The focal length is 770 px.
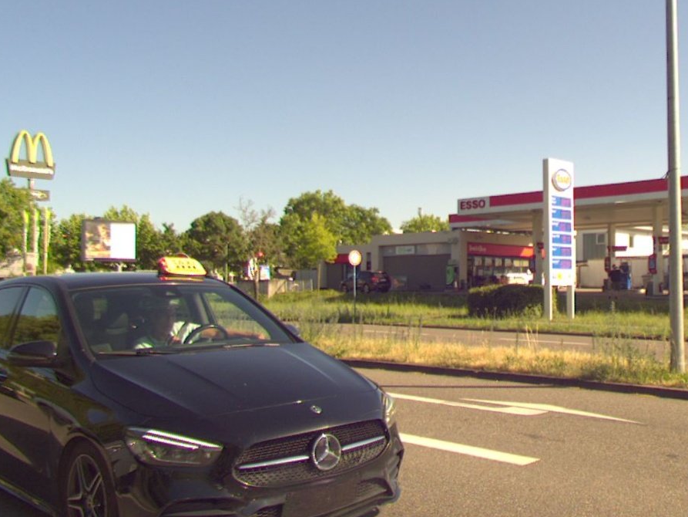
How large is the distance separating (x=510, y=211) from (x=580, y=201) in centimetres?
469

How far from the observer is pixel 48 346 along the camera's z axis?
5554mm

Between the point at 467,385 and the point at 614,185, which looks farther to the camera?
the point at 614,185

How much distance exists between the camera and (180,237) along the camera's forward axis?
73481mm

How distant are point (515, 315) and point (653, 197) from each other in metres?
10.4

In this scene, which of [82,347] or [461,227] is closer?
[82,347]

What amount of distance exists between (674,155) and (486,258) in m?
46.8

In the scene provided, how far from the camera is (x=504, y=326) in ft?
89.3

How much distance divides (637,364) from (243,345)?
6436 millimetres

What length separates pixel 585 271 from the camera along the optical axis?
6470cm

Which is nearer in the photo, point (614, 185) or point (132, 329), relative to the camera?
point (132, 329)

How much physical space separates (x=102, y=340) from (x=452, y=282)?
4846 cm

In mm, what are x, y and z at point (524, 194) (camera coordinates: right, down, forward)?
(10012, -3436, 41635)

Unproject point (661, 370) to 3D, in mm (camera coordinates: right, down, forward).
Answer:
(4104, 1408, 9477)

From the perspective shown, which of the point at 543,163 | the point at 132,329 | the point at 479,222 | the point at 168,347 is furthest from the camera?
the point at 479,222

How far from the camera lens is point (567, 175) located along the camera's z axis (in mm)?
30908

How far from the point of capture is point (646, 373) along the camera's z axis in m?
9.35

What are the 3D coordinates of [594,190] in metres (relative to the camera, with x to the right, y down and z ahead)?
(12.86, -3.38, 38.07)

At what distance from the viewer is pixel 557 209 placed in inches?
1204

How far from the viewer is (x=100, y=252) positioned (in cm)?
5728

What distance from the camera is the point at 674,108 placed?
9282mm

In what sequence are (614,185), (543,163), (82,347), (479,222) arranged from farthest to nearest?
(479,222) > (614,185) > (543,163) > (82,347)

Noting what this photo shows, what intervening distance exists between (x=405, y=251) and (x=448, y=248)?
432 centimetres
